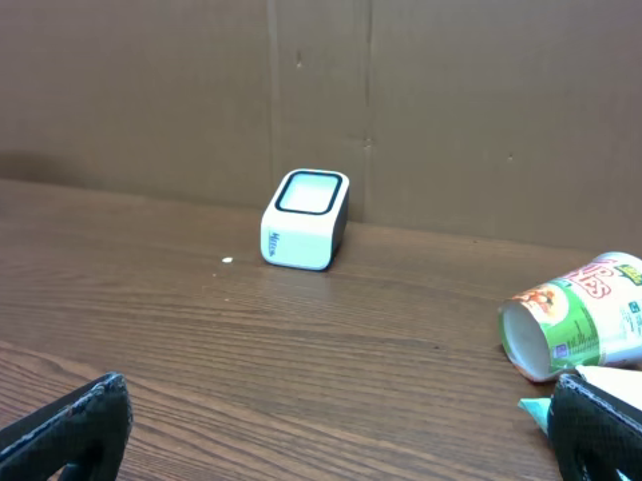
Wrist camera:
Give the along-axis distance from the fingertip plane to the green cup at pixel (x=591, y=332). 0.198 meters
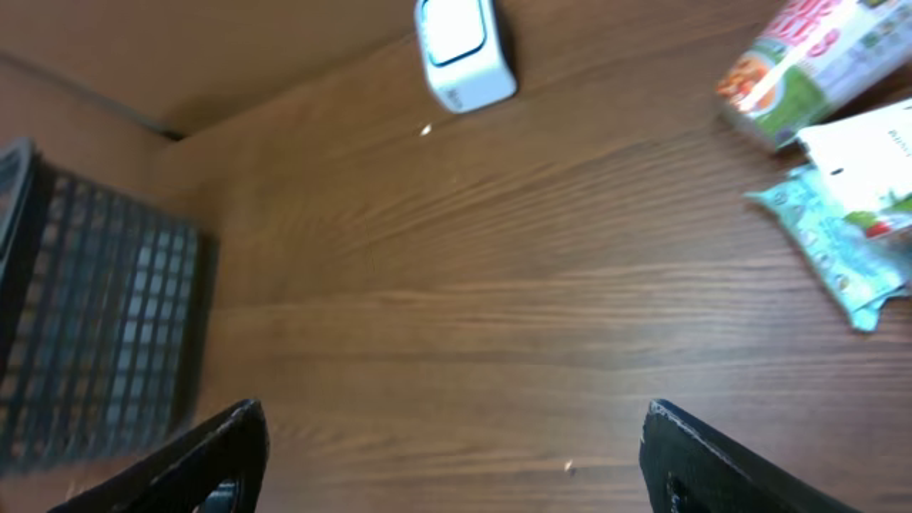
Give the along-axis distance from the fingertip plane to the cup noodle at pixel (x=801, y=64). 0.268 meters
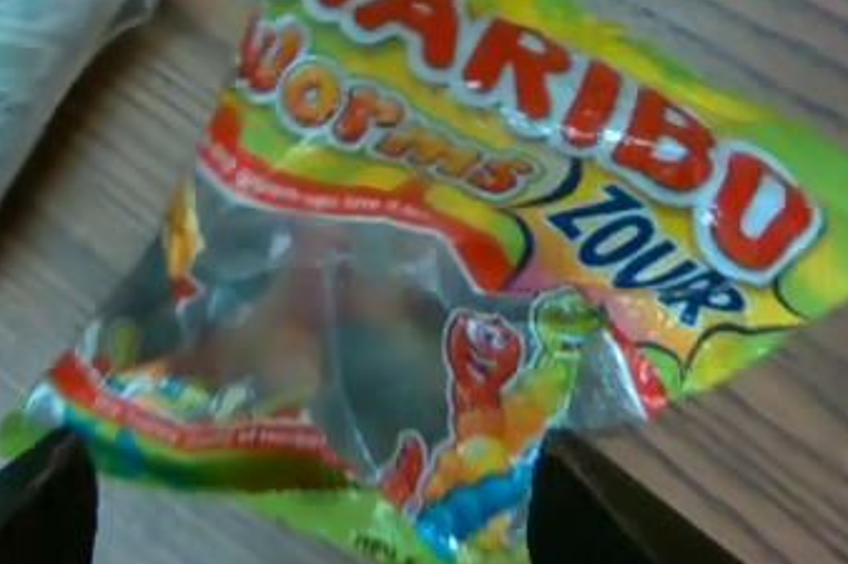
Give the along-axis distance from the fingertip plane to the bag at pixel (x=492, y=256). 0.063 meters
